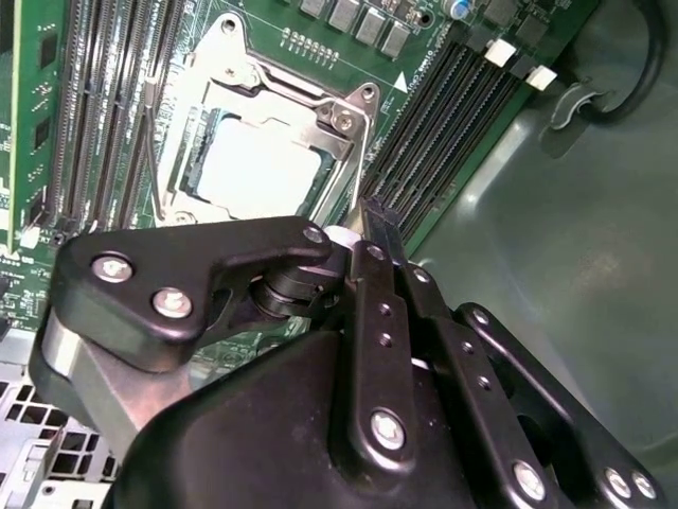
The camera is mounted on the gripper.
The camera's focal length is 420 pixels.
How far is the point at (x=32, y=91) from me, looking through this camera?
A) 10 inches
B) 5 inches
Answer: B) 5 inches
Q: distance between the point at (x=32, y=91) and the point at (x=661, y=366)?
A) 4 inches
B) 2 inches
C) 8 inches
Answer: C) 8 inches
Depth of the point at (x=33, y=437) from the viewer?
A) 5 inches
B) 10 inches
C) 18 inches
Answer: B) 10 inches
How much distance separates the camera from the point at (x=74, y=448)?
A) 10 inches
B) 5 inches
Answer: A) 10 inches
What is the depth value of the point at (x=200, y=245) in inches? Round it.
Answer: 4 inches
Work out how far the point at (x=288, y=373) is from the camera's viewpoint. (Unit: inches) Round it.
Answer: 3 inches
checking depth order, the point at (x=116, y=245) or the point at (x=661, y=366) nearer the camera?
A) the point at (x=661, y=366)
B) the point at (x=116, y=245)
Answer: B) the point at (x=116, y=245)
